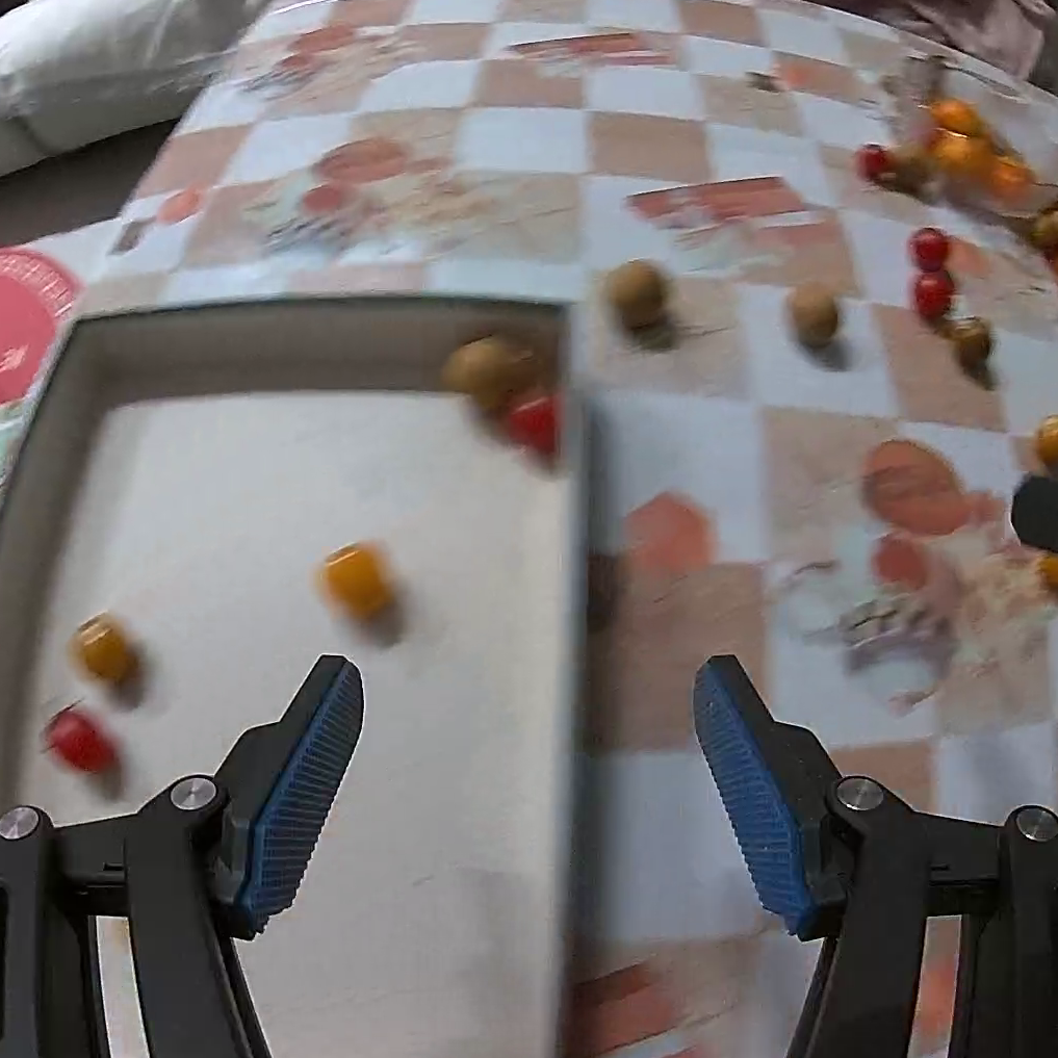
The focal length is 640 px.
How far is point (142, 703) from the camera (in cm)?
18.4
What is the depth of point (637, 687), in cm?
19.6
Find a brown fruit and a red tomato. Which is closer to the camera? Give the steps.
Brown fruit: pixel (639, 288), depth ≈ 23.4 cm
Red tomato: pixel (73, 734), depth ≈ 16.0 cm
Depths: 16.0 < 23.4
Closer: red tomato
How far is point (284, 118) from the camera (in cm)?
31.8
